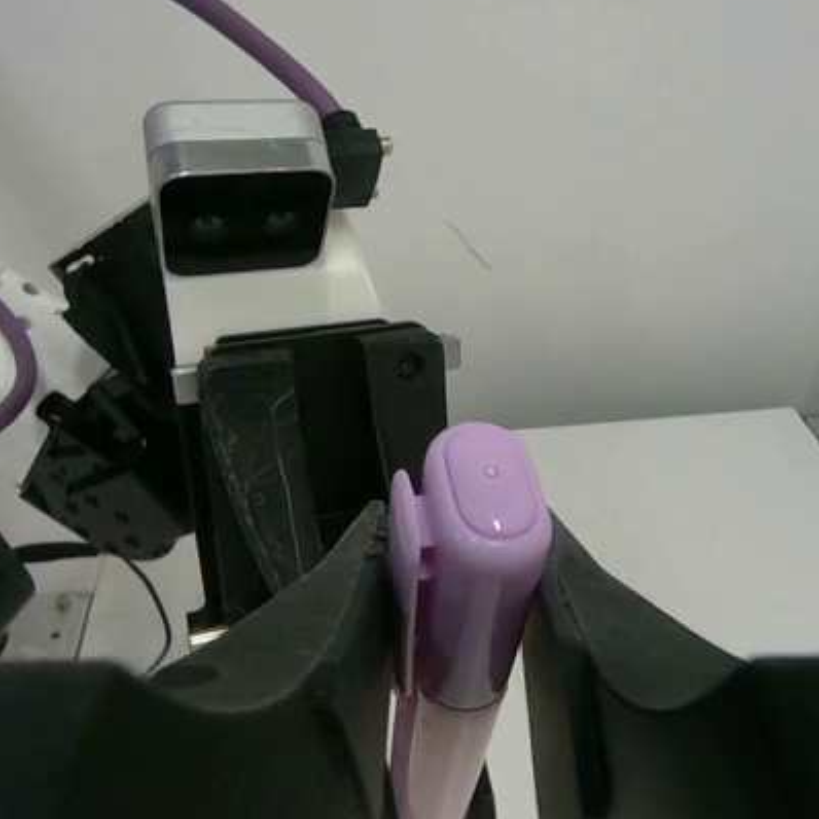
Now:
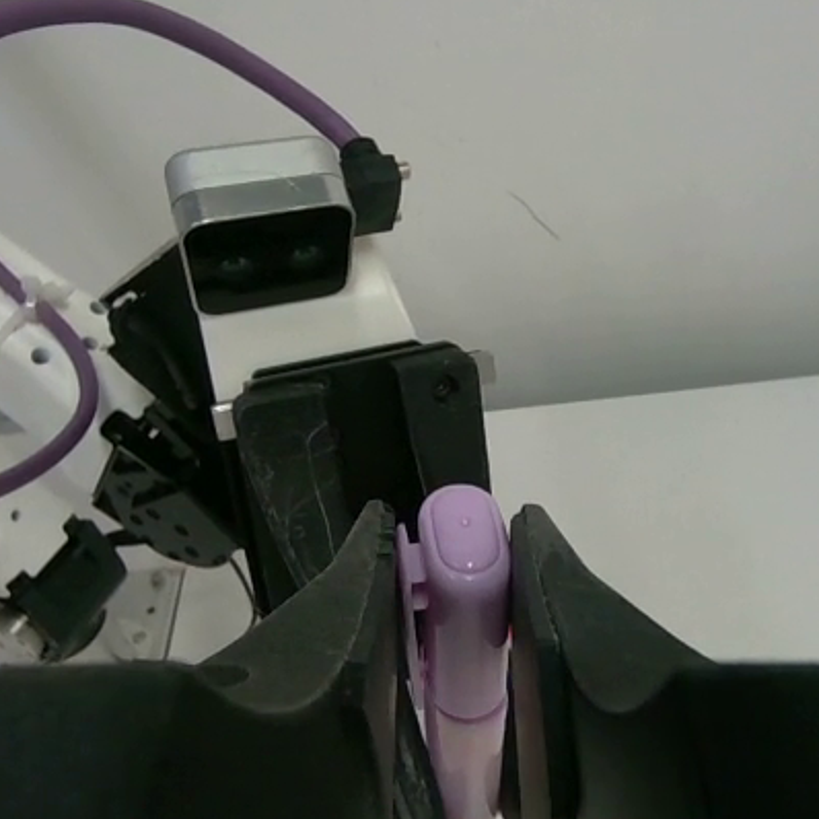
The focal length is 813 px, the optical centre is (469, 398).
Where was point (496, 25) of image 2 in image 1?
[440, 48]
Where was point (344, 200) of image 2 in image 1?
[326, 167]
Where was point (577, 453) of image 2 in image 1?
hidden
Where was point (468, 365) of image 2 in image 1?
[434, 344]
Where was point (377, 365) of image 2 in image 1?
[343, 339]
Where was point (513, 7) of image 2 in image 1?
[458, 32]
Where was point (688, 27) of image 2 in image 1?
[625, 66]
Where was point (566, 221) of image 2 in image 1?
[499, 247]
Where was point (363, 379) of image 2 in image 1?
[322, 357]
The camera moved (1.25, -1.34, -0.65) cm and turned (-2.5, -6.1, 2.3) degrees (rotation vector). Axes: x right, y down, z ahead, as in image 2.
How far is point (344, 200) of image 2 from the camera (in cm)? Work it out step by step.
Match in image 1: (326, 167)
Lens distortion: small
With the camera's turn undone = (326, 167) rotated by (2.5, 6.1, -2.3) degrees = (403, 136)
Disparity in y = 136 - 200 = -64 px
Pixels from centre = 136 - 398 = -262 px
Depth = (focal length * move down - pixels from centre * move ahead) / disparity = (813 * (-1.34) - (-262) * (-0.65)) / (-64) = (-1089.42 - 170.3) / (-64) = -1259.72 / (-64) = 19.7 cm
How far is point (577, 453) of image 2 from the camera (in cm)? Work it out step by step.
Match in image 1: hidden, so can't triangulate
Depth by eye ~ 77.3 cm
